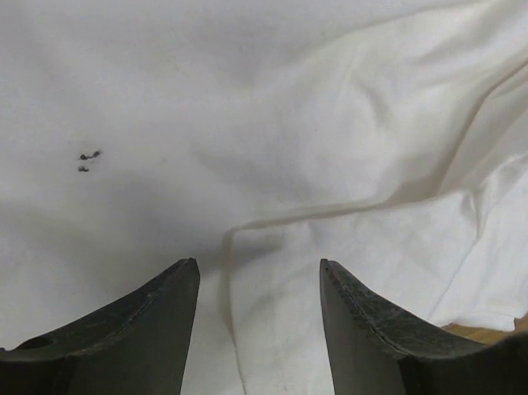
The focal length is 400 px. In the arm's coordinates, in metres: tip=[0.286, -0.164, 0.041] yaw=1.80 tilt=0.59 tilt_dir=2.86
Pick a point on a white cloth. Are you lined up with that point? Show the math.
White cloth: at (390, 126)
Going straight down, the gripper lands at: (245, 245)
Error right in the image ≈ 0.067 m
Error up in the image ≈ 0.045 m
Image right, in the arm's axes = (cos(yaw), sin(yaw)) = (cos(1.80), sin(1.80)) = (-0.227, 0.974)
Image up, in the arm's axes = (-sin(yaw), cos(yaw)) = (-0.974, -0.227)
Move = error right × image right + error up × image up = 0.067 × (-0.227, 0.974) + 0.045 × (-0.974, -0.227) = (-0.059, 0.055) m
New position = tip + move = (0.286, -0.164) + (-0.059, 0.055) = (0.227, -0.109) m
Distance to move = √((-0.059)² + 0.055²) = 0.081 m
Lined up (within 0.02 m)? 0.081 ≥ 0.02, so no
